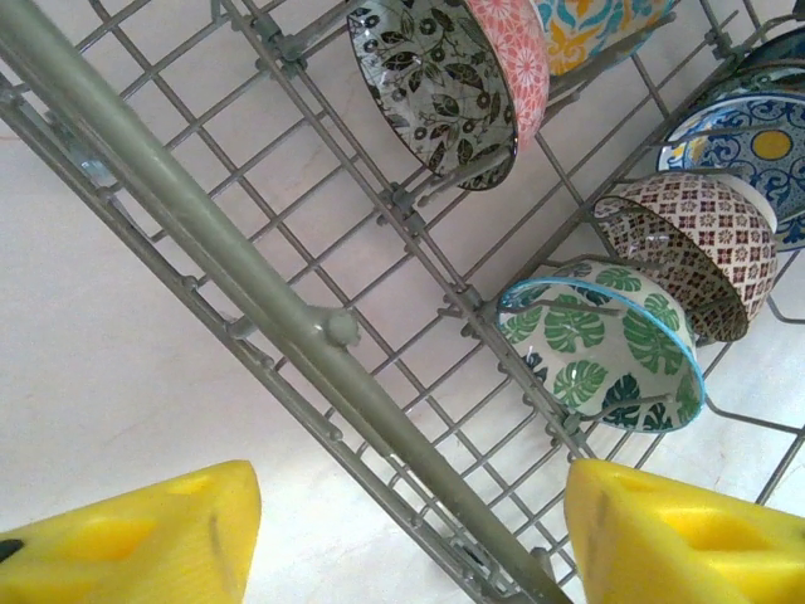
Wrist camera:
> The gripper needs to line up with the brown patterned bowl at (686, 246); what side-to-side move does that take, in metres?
0.153 m to the right
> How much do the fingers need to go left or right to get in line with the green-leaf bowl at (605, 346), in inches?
5.2 in to the right
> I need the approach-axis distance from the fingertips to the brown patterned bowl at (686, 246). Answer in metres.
0.188 m
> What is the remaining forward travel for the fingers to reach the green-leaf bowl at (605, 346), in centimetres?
21.5 cm
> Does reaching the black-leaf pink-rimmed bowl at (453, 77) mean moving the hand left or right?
Right
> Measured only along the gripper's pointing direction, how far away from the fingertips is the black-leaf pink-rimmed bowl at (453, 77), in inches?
8.9 in
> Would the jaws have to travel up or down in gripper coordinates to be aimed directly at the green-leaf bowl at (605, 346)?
Down
